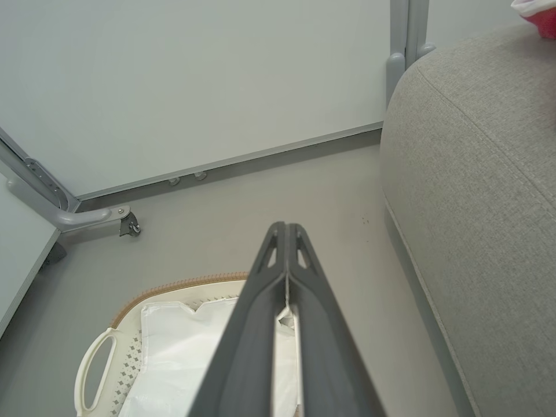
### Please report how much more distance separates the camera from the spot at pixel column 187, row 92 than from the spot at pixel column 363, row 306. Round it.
about 0.15 m

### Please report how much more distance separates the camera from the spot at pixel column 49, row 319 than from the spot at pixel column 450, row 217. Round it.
about 0.39 m

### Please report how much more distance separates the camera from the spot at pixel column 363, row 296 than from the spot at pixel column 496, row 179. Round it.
about 0.28 m

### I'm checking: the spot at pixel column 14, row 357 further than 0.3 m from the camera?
yep

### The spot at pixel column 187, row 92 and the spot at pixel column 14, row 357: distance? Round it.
about 0.71 m

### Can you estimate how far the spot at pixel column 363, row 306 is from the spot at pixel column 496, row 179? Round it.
about 0.33 m

